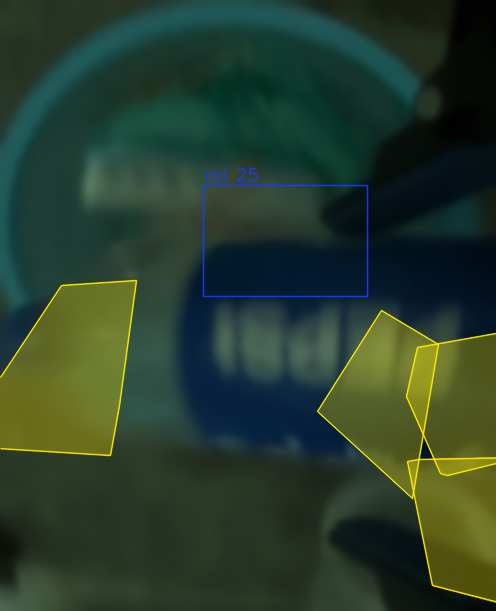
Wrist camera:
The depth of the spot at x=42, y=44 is 351 millimeters.
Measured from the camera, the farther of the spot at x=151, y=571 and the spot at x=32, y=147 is the spot at x=151, y=571.
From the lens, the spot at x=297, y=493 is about 698 millimeters away.
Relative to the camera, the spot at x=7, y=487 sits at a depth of 720 millimeters.
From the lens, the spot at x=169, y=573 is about 881 millimeters away.
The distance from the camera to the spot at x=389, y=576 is 85 millimeters.
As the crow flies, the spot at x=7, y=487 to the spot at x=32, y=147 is 724 millimeters.
